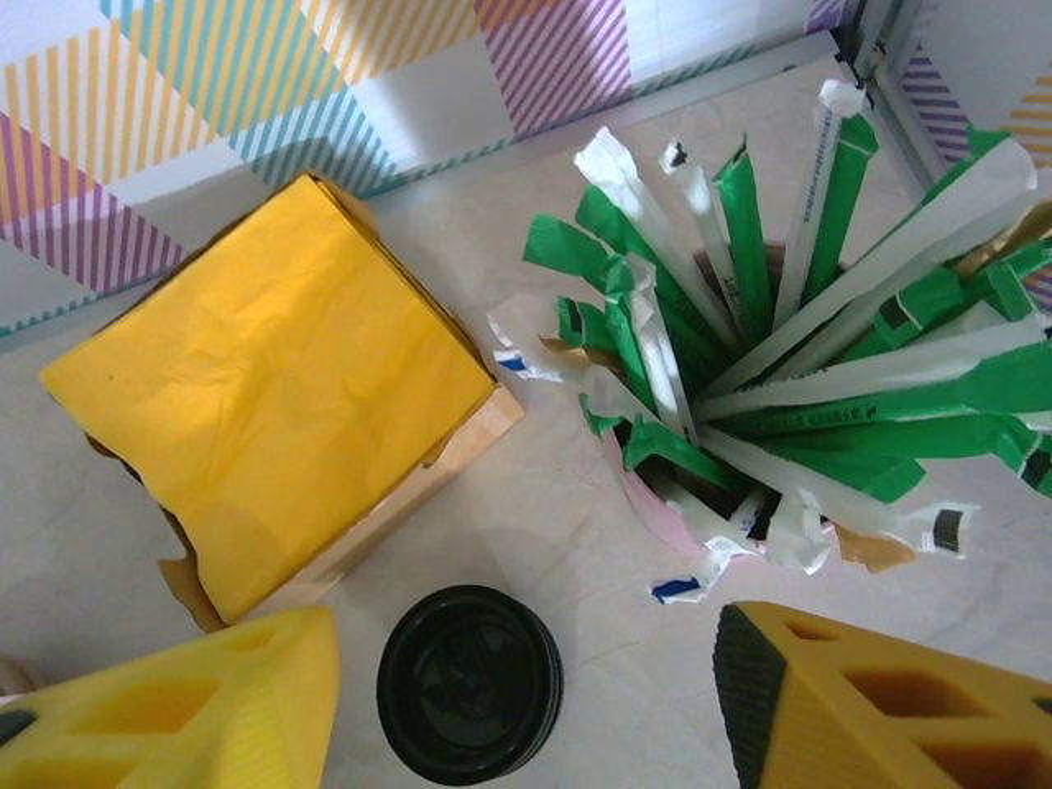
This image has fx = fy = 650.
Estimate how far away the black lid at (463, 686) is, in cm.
32.7
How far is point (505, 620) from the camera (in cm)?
32.5
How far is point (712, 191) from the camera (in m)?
0.210
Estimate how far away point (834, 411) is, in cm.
19.2
